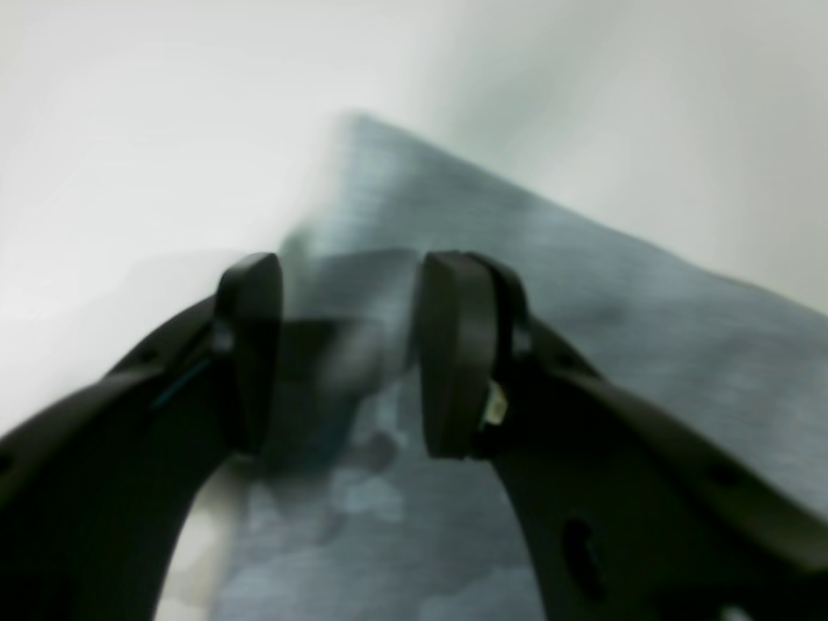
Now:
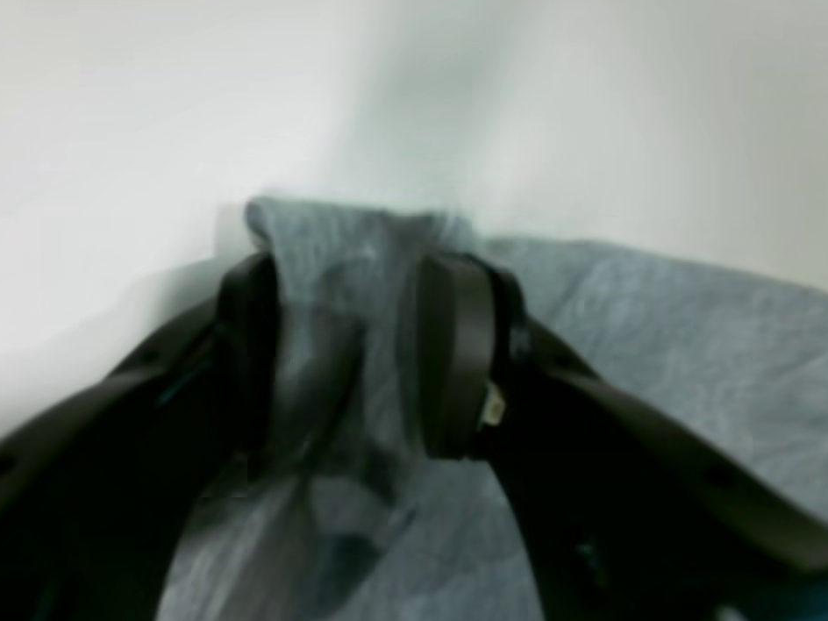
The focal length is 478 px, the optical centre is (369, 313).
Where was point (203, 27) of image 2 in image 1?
[474, 21]
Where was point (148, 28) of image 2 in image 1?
[434, 15]
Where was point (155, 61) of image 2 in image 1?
[433, 43]
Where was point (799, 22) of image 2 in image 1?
out of view
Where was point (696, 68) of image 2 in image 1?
out of view
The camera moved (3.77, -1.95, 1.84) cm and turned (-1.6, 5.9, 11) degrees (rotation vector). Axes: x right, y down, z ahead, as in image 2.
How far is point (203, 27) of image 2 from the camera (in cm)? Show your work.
In image 1: (474, 21)
Lens distortion: small
Corrected for the turn = (474, 21) rotated by (1.6, -5.9, -11) degrees = (366, -4)
Disparity in x = 366 − 203 = 163 px
Pixels from centre = 366 − 369 = -3 px
Depth = (focal length × move right − pixels from centre × move ahead) / disparity = (478 × 3.77 − (-3) × 1.84) / 163 = (1802.06 − (-5.52)) / 163 = 1807.58 / 163 = 11.1 cm
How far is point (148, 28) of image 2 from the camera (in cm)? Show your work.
In image 1: (434, 15)
Lens distortion: small
Corrected for the turn = (434, 15) rotated by (1.6, -5.9, -11) degrees = (325, -5)
Disparity in x = 325 − 148 = 177 px
Pixels from centre = 325 − 369 = -44 px
Depth = (focal length × move right − pixels from centre × move ahead) / disparity = (478 × 3.77 − (-44) × 1.84) / 177 = (1802.06 − (-80.96)) / 177 = 1883.02 / 177 = 10.6 cm
